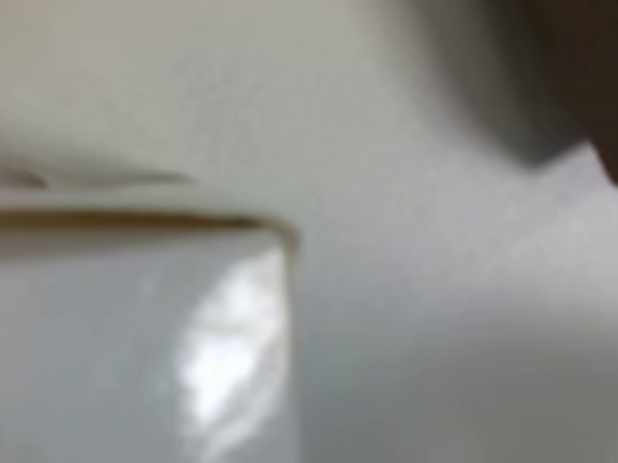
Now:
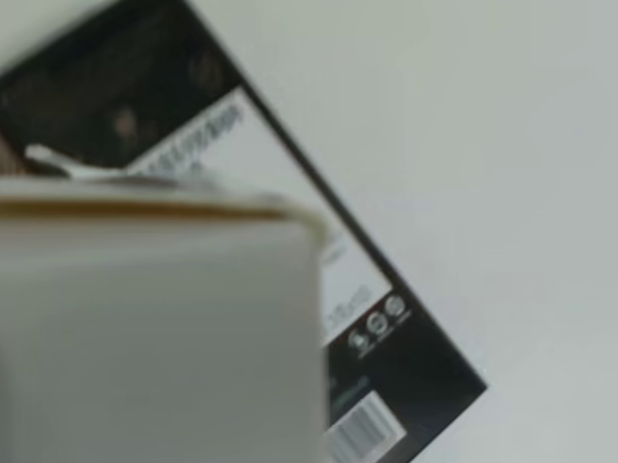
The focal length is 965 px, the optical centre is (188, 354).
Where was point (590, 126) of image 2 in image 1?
out of view
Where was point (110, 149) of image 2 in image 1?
out of view
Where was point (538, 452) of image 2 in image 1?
out of view
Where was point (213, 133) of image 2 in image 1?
out of view
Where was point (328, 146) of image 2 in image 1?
out of view
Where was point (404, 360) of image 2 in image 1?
out of view
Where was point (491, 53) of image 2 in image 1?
out of view
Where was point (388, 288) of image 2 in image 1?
out of view
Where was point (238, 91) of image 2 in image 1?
out of view
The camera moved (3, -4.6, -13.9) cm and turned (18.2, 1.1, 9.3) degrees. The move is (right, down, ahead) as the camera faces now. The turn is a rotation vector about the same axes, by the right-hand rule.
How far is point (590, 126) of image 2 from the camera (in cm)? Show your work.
Same point in image 1: out of view, so can't triangulate
Depth by eye ~ 32.2 cm
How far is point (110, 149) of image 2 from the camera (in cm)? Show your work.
Same point in image 1: out of view, so can't triangulate
Depth by eye ~ 23.1 cm
